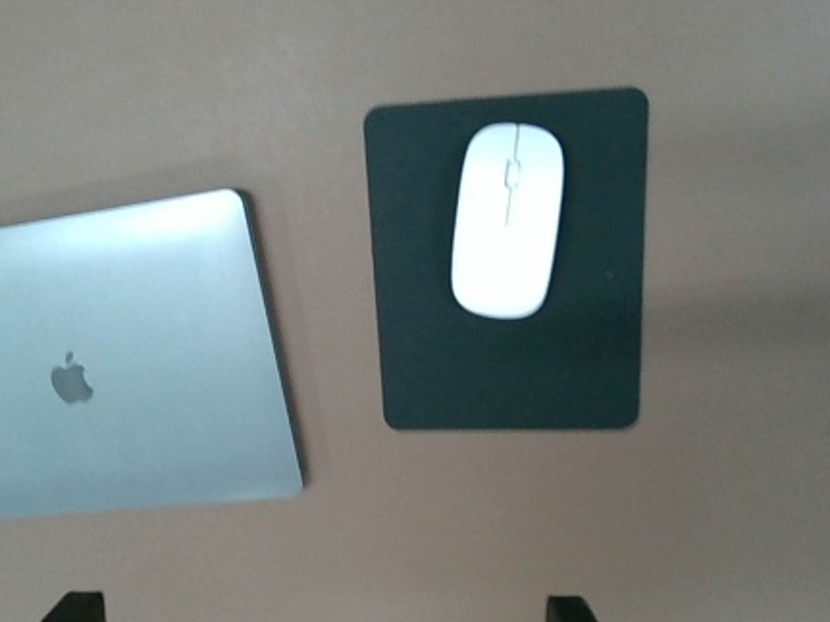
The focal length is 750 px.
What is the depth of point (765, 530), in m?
0.48
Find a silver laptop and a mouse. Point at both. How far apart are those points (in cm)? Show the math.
Silver laptop: at (77, 362), depth: about 51.6 cm
Mouse: at (509, 207), depth: about 42.3 cm
Offset in the image plane: about 29.5 cm
Depth offset = 51.6 - 42.3 = 9.3 cm
Total distance = sqrt(offset in the image plane^2 + depth offset^2) = sqrt(29.5^2 + 9.3^2) = 30.9 cm
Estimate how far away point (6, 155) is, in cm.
49.0
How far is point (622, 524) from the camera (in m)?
0.50
